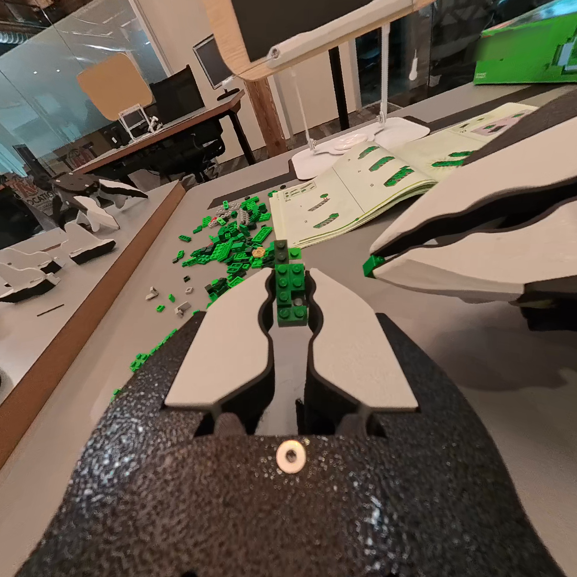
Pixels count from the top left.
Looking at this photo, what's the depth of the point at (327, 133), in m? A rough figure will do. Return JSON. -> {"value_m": 3.00}
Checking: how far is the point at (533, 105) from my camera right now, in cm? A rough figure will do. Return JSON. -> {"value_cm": 34}
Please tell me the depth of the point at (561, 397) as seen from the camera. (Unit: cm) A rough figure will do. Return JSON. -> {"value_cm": 12}
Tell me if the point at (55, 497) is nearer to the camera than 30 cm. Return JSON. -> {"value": true}
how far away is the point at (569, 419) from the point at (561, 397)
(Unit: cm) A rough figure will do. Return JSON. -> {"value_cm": 1}
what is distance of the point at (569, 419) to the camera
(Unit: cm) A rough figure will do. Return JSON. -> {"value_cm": 12}
